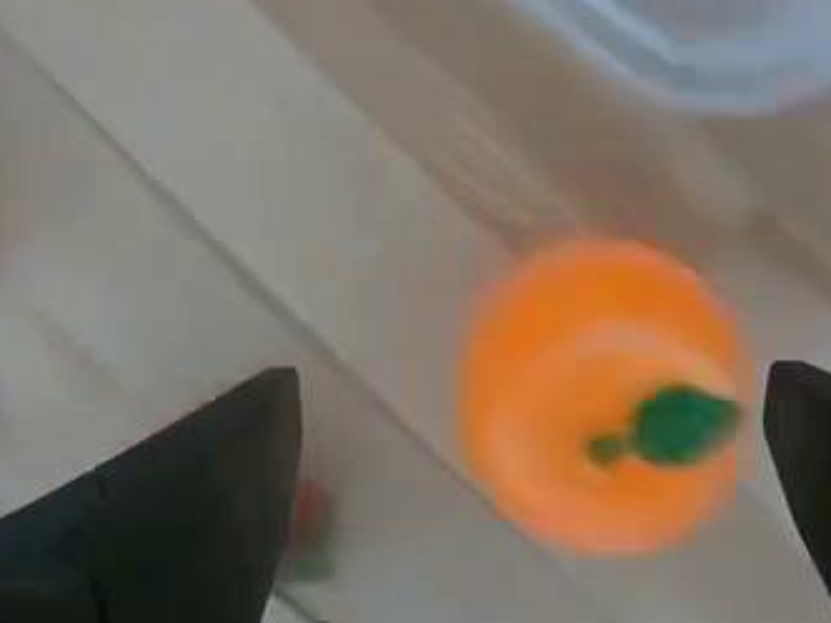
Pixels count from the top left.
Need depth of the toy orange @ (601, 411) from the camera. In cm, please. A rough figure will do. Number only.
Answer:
13
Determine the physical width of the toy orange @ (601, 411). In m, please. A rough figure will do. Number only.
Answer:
0.05
